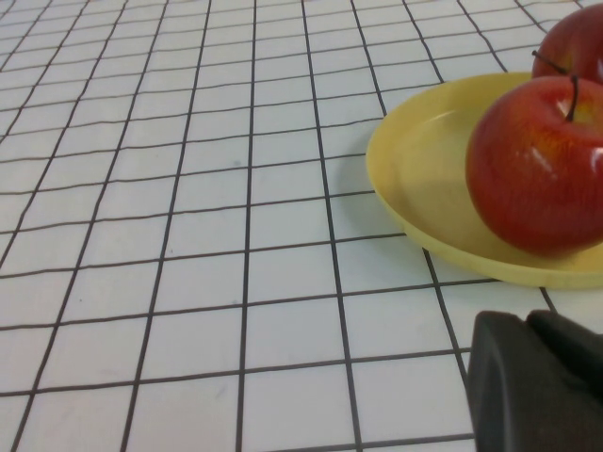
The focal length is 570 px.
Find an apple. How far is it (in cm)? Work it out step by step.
Location: (534, 150)
Edge pixels: (534, 79), (534, 253)
Size in pixels = 253 - 79 = 174 px
Actual size ≈ 8.0 cm
Depth = focal length * actual size / size in pixels = 570 * 8.0 / 174 = 26.2 cm
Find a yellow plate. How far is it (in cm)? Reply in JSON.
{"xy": [415, 154], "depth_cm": 35.6}
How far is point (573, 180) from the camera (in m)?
0.234
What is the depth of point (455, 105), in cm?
38.1
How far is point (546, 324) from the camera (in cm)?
10.4
